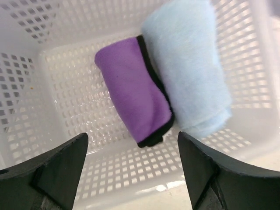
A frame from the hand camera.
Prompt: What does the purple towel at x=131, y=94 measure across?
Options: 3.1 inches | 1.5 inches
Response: 3.1 inches

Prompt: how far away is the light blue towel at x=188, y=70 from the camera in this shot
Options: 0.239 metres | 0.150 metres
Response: 0.239 metres

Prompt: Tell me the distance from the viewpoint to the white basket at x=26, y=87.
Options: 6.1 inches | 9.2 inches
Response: 9.2 inches

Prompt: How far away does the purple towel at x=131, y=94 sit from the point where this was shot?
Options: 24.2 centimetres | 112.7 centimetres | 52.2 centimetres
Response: 24.2 centimetres

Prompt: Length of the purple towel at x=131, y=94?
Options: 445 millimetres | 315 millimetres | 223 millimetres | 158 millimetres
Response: 158 millimetres

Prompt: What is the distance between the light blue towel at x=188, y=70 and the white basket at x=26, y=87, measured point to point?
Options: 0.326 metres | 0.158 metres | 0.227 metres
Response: 0.227 metres

